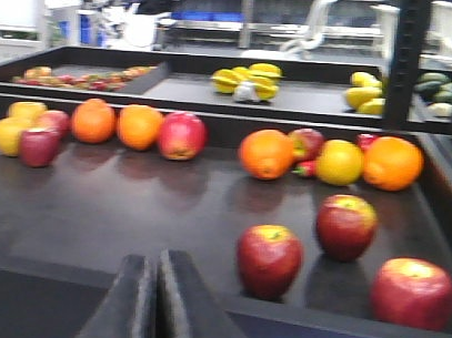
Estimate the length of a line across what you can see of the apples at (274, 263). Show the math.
Actual size ≈ 7.0 cm
Opposite edges: (237, 263), (301, 263)
Apparent size = 301 − 237 = 64 px
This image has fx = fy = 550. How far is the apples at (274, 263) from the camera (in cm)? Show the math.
Distance = focal length × actual size ÷ apparent size = 550 × 7.0 ÷ 64 = 60.2 cm
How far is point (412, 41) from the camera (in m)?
1.061
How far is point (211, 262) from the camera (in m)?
0.714
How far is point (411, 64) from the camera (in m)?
1.078
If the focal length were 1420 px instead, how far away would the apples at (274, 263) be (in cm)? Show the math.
Distance = focal length × actual size ÷ apparent size = 1420 × 7.0 ÷ 64 = 155.3 cm
